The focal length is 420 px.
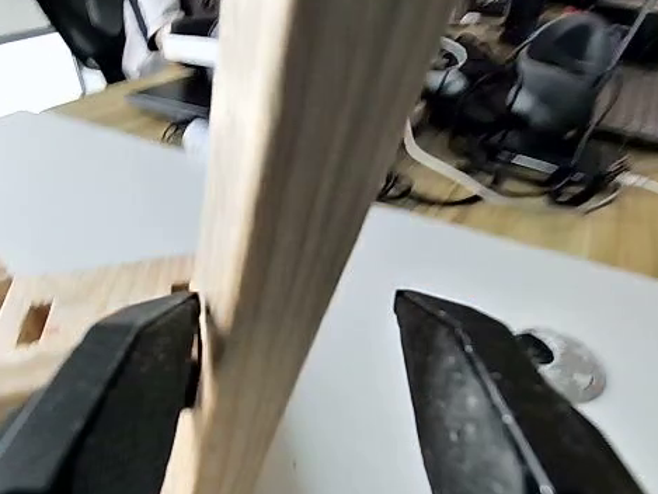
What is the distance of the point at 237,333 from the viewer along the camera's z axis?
83 mm

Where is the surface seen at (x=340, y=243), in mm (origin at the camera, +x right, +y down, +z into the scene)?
(2, -1, 77)

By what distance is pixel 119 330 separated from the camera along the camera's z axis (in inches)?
2.64

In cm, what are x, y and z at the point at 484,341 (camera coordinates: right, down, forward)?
(2.5, 1.5, 7.0)

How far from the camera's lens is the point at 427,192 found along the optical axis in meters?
0.459

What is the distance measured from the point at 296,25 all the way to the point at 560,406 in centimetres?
6.2

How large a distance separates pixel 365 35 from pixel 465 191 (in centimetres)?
43.1

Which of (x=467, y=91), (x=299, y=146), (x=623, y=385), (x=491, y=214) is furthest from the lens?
(x=467, y=91)

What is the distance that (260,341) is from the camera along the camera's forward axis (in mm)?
86

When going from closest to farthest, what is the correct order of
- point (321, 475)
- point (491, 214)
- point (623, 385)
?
point (321, 475), point (623, 385), point (491, 214)

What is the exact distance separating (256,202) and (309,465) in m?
0.183

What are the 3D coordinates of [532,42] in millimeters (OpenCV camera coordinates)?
(265, -267, 602)

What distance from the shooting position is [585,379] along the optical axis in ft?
0.857

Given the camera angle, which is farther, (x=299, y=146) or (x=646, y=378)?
(x=646, y=378)

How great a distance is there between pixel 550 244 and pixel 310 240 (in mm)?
378

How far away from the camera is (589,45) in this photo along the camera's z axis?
0.610m

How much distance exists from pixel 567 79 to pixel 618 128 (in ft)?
0.377

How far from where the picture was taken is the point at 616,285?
33.7 centimetres

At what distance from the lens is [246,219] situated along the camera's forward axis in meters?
0.070

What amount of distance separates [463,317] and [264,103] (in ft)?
0.163

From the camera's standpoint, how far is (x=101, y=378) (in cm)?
5.8

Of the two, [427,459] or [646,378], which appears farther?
[646,378]

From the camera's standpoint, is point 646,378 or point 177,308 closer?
point 177,308
